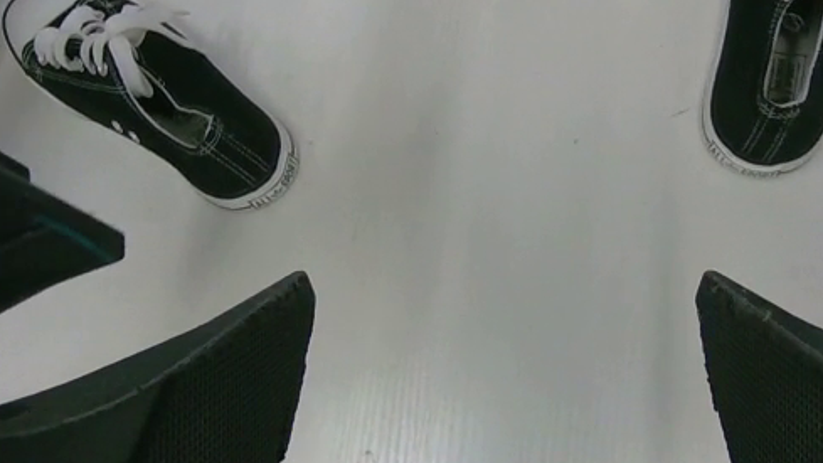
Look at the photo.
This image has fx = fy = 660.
Question: Measured horizontally, which side edge of the photo is a shorter distance from the black canvas sneaker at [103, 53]: left or right?
Answer: Left

Question: In normalised coordinates running from -1 at the left edge to +1 at the right edge, is the black canvas sneaker's horizontal coordinate positive or negative?
Answer: Negative

